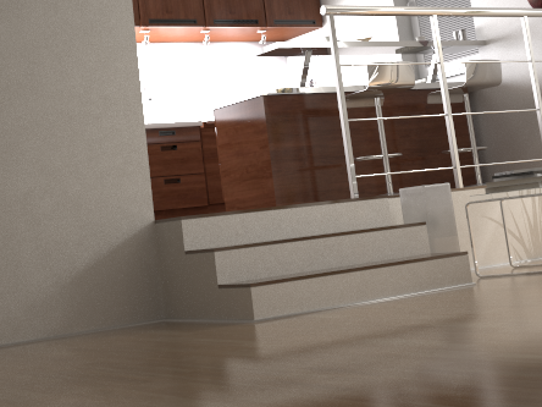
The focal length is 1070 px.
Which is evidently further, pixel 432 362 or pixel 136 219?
pixel 136 219

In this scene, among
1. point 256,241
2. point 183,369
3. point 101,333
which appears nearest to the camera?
point 183,369

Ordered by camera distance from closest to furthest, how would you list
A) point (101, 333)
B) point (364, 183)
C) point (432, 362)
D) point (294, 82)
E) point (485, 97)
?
point (432, 362), point (101, 333), point (364, 183), point (485, 97), point (294, 82)

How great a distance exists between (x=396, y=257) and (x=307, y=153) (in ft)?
6.86

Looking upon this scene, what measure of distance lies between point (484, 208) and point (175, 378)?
3576 millimetres

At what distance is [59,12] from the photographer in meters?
4.82

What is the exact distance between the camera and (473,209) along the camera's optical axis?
6.16 metres

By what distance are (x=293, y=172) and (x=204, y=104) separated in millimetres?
2586

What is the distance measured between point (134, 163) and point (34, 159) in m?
0.49

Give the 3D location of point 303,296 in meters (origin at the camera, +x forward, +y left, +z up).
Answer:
(4.53, -0.13, -0.37)

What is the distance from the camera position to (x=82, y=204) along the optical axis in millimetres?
4817

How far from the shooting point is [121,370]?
327 cm

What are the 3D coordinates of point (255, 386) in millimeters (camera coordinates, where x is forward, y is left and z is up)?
(2654, 39, -429)

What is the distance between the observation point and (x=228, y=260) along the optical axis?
15.2 feet

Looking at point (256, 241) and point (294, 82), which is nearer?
point (256, 241)

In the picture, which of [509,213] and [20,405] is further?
[509,213]

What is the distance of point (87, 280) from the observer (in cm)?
481

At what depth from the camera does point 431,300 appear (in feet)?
14.8

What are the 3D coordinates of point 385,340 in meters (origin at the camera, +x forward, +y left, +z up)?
(3.30, -0.34, -0.40)

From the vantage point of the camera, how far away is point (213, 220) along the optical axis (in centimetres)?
490

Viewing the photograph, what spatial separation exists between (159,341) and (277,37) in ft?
19.8

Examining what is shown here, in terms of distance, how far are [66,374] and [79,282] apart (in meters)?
1.48

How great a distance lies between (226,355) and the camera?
337 cm
